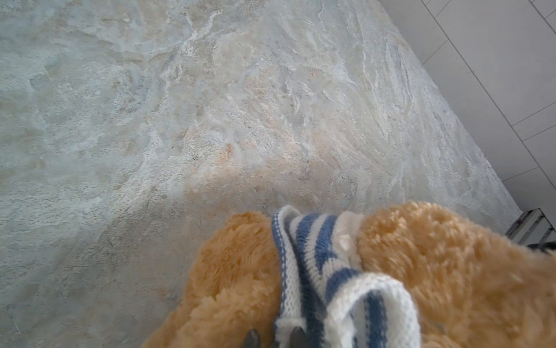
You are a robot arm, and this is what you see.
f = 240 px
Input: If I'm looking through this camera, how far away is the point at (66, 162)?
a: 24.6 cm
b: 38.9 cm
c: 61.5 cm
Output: a
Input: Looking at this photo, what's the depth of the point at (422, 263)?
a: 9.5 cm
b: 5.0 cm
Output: a
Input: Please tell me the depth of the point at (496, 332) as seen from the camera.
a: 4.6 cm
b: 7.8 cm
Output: b
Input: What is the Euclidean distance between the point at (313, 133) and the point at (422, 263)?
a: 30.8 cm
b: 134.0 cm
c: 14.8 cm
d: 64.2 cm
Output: a
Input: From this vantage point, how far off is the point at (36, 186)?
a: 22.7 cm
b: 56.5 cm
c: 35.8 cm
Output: a
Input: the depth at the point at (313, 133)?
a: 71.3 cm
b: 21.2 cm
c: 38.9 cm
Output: c
